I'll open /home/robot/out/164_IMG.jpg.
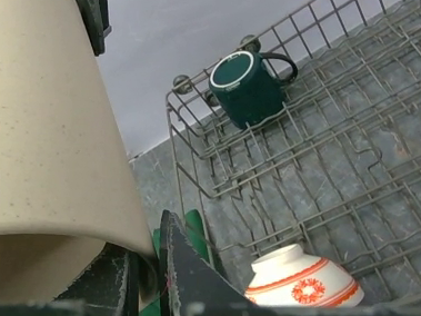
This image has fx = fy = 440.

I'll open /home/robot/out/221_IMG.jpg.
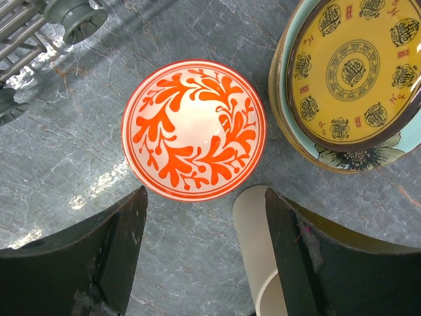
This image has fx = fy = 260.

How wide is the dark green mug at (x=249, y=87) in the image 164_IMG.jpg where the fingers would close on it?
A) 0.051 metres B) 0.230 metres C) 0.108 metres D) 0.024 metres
C) 0.108 metres
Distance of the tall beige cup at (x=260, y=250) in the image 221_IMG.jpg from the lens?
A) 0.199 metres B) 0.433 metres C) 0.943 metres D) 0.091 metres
A) 0.199 metres
